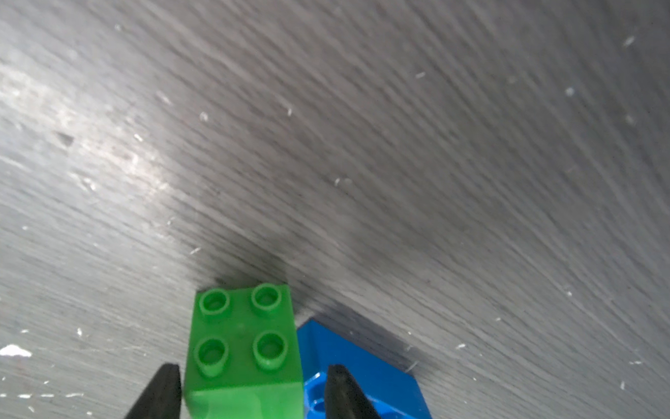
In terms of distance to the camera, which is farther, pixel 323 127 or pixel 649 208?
pixel 649 208

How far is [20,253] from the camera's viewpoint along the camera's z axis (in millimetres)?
86

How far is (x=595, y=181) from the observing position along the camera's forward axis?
118 millimetres

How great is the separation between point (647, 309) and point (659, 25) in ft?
0.36

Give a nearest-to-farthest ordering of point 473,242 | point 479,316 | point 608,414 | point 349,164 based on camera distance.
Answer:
point 349,164, point 473,242, point 479,316, point 608,414

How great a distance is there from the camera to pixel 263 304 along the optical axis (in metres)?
0.11

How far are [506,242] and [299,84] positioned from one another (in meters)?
0.09

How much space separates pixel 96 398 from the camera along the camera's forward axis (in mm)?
131

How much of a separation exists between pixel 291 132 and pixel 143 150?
38 mm

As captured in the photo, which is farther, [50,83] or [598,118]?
[598,118]

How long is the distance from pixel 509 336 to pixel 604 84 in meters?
0.10

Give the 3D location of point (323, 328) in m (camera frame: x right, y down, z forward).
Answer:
(-0.006, 0.040, 0.130)

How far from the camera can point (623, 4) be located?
0.09 metres

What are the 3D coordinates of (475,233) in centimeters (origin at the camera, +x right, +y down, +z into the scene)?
(4.2, 0.6, 12.0)

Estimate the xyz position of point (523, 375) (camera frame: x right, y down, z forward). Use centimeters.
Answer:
(8.0, 6.7, 17.6)

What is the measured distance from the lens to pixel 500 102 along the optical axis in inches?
3.76

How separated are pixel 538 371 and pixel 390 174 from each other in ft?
0.42

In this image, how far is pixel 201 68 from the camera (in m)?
0.07

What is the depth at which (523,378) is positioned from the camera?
0.18 meters

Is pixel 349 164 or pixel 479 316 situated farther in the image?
pixel 479 316

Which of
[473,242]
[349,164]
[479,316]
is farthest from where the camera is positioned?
[479,316]

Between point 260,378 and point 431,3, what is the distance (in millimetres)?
93

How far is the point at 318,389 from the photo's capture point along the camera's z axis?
0.379ft
